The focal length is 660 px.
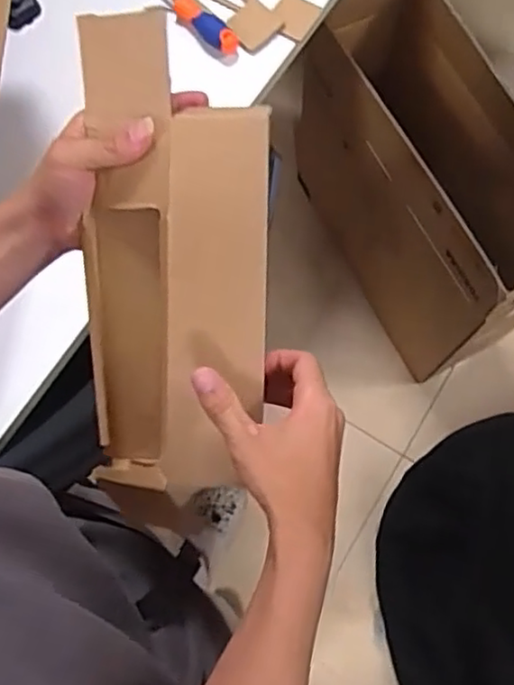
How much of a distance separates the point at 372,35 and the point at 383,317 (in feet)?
1.79

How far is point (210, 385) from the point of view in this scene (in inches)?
17.04

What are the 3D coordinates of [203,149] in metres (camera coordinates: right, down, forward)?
(-0.035, -0.130, 0.441)

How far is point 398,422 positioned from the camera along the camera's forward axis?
149.3cm

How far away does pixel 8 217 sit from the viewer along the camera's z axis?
0.47 m

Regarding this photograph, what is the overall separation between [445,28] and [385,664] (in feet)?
3.84

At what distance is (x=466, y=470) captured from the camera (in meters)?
0.61

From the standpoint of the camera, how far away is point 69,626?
33.3 centimetres

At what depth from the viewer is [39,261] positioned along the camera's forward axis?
486 mm

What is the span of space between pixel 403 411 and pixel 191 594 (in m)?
0.97

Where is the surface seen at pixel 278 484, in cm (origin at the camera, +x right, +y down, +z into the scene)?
(1.4, 8.8, 41.1)

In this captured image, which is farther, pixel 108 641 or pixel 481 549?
pixel 481 549

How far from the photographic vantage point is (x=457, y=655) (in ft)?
1.79

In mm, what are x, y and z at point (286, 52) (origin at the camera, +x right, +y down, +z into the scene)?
(41, -386, 867)

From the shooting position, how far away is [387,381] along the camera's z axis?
150.1cm

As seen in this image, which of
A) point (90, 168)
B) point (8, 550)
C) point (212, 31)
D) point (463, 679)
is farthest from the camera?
point (212, 31)

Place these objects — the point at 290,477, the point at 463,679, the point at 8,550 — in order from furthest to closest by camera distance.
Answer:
the point at 463,679
the point at 290,477
the point at 8,550

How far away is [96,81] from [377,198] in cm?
75.9

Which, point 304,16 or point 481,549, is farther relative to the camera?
point 304,16

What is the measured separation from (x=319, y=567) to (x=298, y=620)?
0.03m

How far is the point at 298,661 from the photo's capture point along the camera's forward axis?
1.243 ft

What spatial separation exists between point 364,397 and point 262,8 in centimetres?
90.7

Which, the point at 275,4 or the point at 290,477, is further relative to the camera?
the point at 275,4
